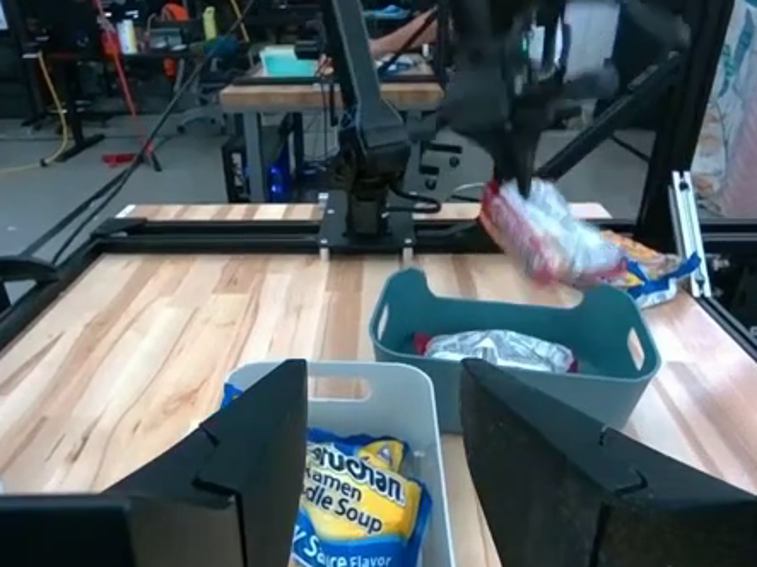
Teleop check: in the wrist view, should I jog up or down to line up with the yellow-and-blue packet at (352, 506), and how far? Measure in inches. -> The gripper's vertical error to the yellow-and-blue packet at (352, 506), expressed in its own frame, is 6 inches down.
How far past the fingertips, in the pointing direction, is the yellow-and-blue packet at (352, 506)? Measure in inches. -> Depth-wise, along the approach, the yellow-and-blue packet at (352, 506) lies in front of the fingers by 6 inches.
